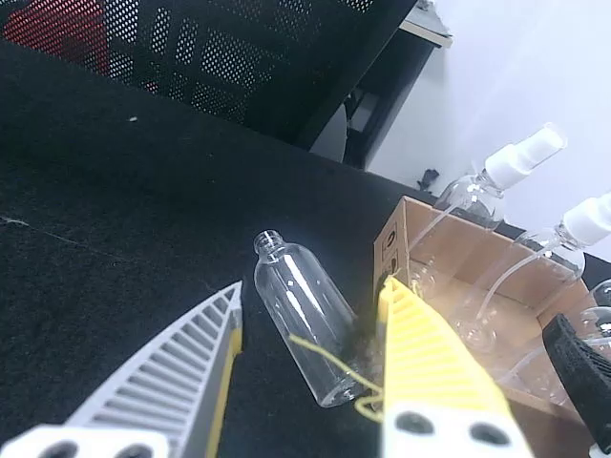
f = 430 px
The point at 54,72 lies at roughly 15.5 inches from the camera.
Between the point at 256,101 and the point at 516,158, the one that comes first in depth is the point at 516,158.
When the point at 435,164 and the point at 449,301 are compared by camera distance, the farther is the point at 435,164.
The distance of the point at 558,111 from the point at 449,301 is about 45.1 inches.
The point at 178,280 and the point at 558,111 differ in depth, and the closer of them is the point at 178,280.
distance from the point at 178,280 to the point at 54,72 is roughly 10.2 inches
The segment joining the point at 256,101 and the point at 516,158 has a length of 11.1 inches.
